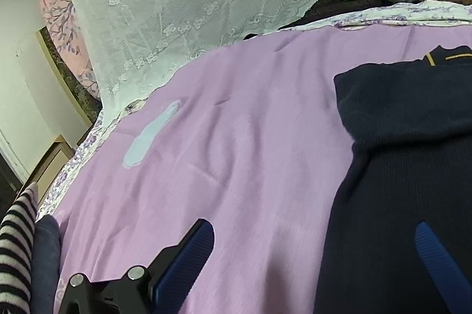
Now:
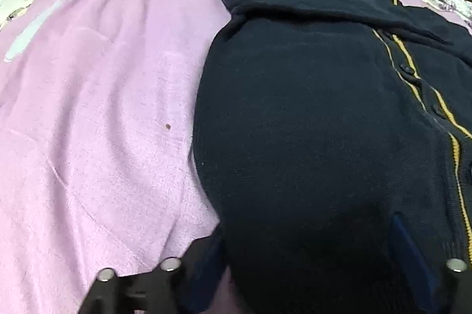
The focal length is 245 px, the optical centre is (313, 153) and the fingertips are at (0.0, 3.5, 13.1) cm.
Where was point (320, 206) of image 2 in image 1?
out of view
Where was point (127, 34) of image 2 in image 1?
[239, 180]
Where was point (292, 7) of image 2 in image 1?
[423, 131]
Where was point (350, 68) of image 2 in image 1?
out of view
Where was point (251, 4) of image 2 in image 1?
[375, 138]
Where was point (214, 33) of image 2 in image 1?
[335, 188]
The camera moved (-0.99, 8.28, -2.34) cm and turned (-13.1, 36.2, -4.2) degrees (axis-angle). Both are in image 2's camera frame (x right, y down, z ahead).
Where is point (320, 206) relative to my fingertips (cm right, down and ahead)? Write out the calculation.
Same point in image 1: out of view, so can't triangulate
Depth by eye ≈ 11.3 cm
Right of the camera = (x − centre x) × depth / focal length = (320 − 313) × 11.3 / 245 = 0.3 cm
Down from the camera = (y − centre y) × depth / focal length = (206 − 153) × 11.3 / 245 = 2.4 cm
From the fingertips = (right, down, depth) − fingertips = (0.3, 2.4, 11.3) − (0.0, 3.5, 13.1) = (0.3, -1.1, -1.8) cm
If I closed now, would that point be between the fingertips? maybe
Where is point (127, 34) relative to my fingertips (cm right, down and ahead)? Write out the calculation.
Same point in image 1: (239, 180)
Lens distortion: too large to triangulate
Depth by eye ≈ 15.8 cm
Right of the camera ≈ -17.4 cm
Down from the camera ≈ -11.2 cm
From the fingertips = (right, down, depth) − fingertips = (-17.4, -11.2, 15.8) − (0.0, 3.5, 13.1) = (-17.4, -14.7, 2.7) cm
If I closed now, would that point be between the fingertips? no
